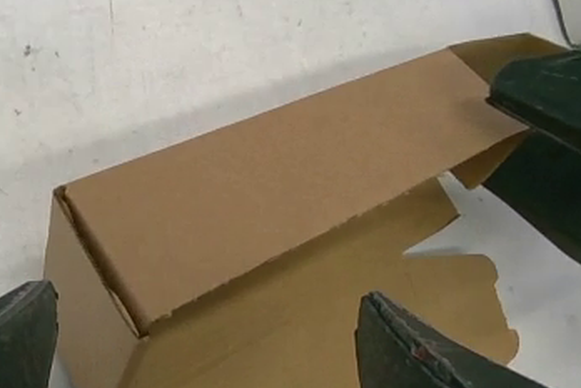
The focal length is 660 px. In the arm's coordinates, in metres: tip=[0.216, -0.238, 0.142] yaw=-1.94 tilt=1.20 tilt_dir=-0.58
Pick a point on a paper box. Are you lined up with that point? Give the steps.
Paper box: pixel (212, 261)
Spot straight below the gripper: (159, 314)
Error right in the picture: about 0.015 m
Error up in the picture: about 0.016 m
Picture right, in the arm's axes = (cos(yaw), sin(yaw)) = (cos(-1.94), sin(-1.94)) = (-0.361, -0.933)
Picture up, in the arm's axes = (-sin(yaw), cos(yaw)) = (0.933, -0.361)
Move = error right * picture right + error up * picture up = 0.015 * (-0.361, -0.933) + 0.016 * (0.933, -0.361) = (0.010, -0.020) m
Target = tip + move = (0.216, -0.238) + (0.010, -0.020) = (0.226, -0.258) m
Distance to move = sqrt(0.010^2 + (-0.020)^2) = 0.022 m
Lined up (within 0.02 m)? 0.022 >= 0.02, so no
